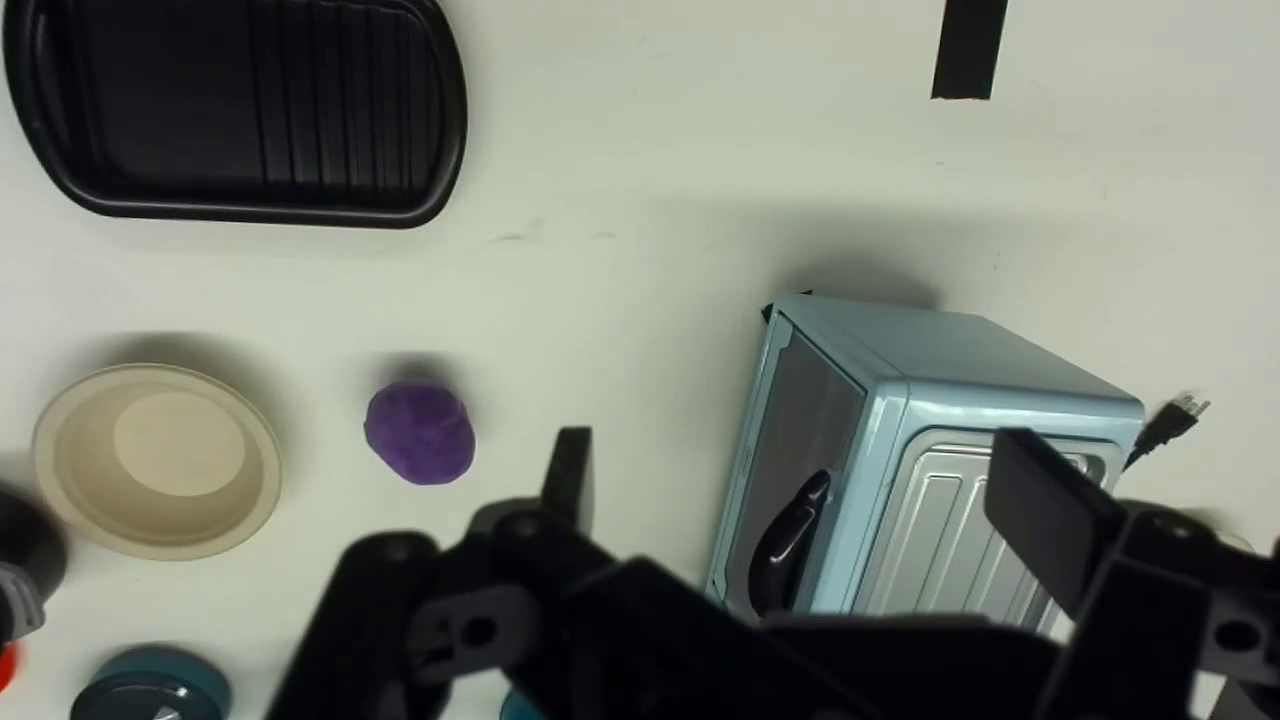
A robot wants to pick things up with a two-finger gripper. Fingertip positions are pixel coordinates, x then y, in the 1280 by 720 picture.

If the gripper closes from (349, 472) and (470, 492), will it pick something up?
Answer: No

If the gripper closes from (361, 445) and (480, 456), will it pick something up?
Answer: Yes

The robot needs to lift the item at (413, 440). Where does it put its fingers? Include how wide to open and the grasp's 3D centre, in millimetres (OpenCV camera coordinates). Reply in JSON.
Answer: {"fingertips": [[358, 418], [483, 438]], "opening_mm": 90, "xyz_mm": [-164, 48, 544]}

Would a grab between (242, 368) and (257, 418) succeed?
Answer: No

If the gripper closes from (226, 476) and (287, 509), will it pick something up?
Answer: Yes

